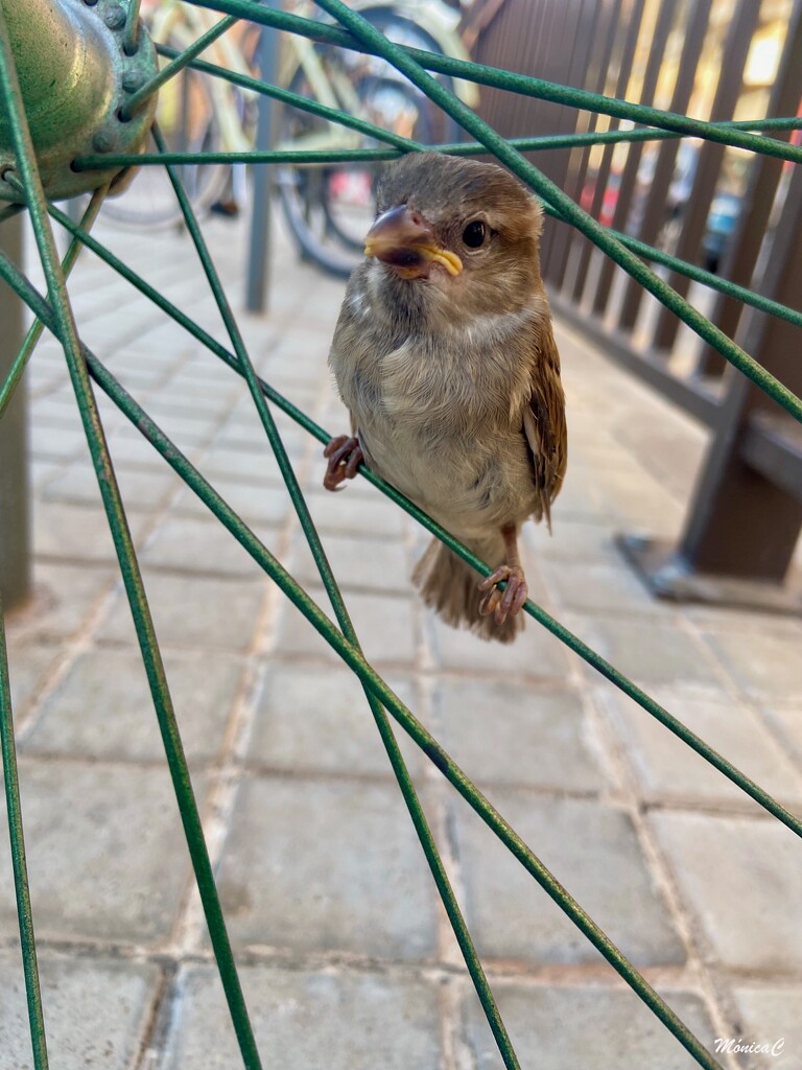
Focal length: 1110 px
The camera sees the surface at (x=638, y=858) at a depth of thirty-four centimetres.
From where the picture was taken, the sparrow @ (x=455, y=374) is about twenty-six centimetres away.
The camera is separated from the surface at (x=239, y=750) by thirty-seven centimetres.
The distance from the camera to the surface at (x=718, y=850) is thirty-five centimetres.
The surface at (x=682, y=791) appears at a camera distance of thirty-eight centimetres.
